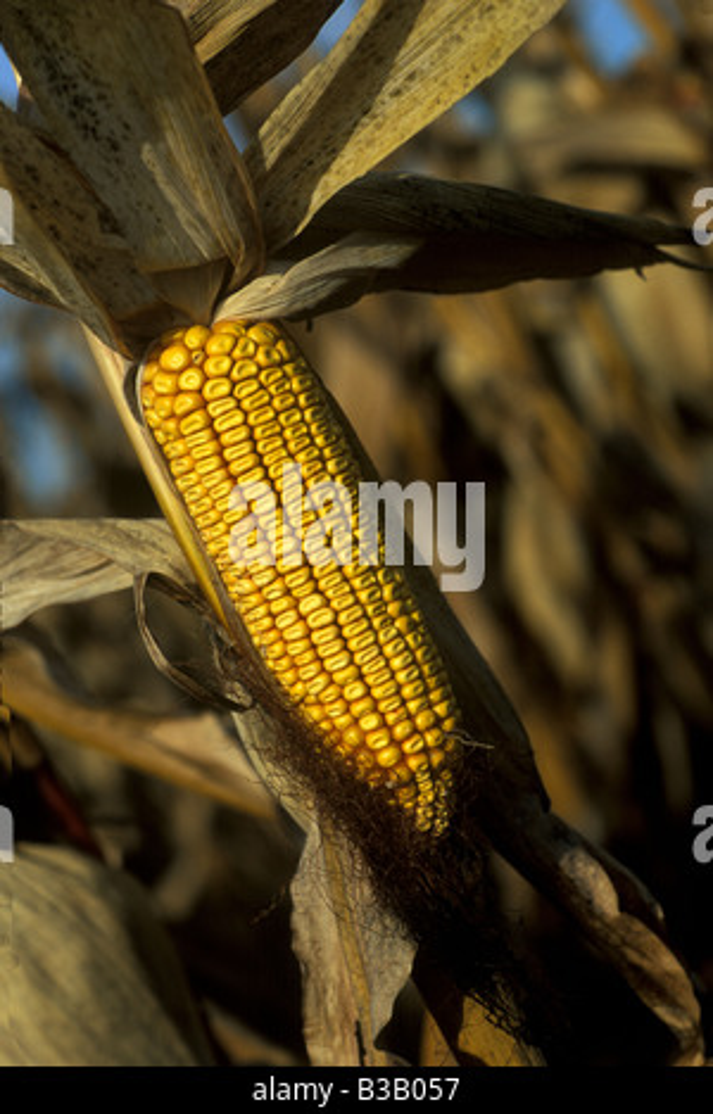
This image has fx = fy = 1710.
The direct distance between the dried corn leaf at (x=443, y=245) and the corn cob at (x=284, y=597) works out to six inches.
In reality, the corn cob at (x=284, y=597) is two inches wide.
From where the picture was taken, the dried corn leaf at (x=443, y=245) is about twenty-four inches away.
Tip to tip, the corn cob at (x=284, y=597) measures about seven inches.
